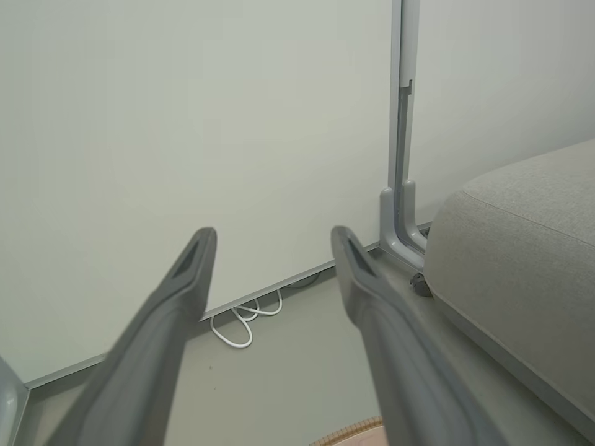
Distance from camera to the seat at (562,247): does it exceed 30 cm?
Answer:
Yes.
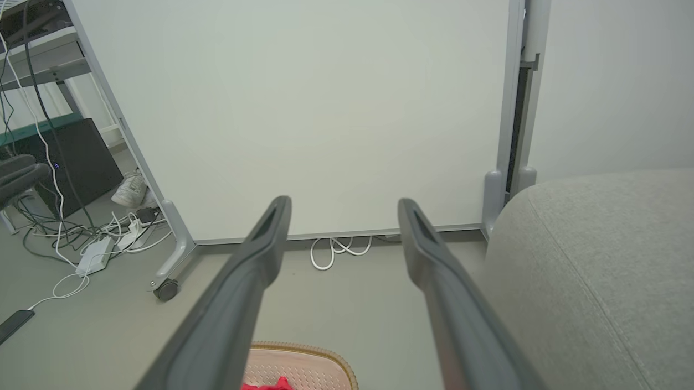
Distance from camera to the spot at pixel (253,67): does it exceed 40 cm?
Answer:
Yes.
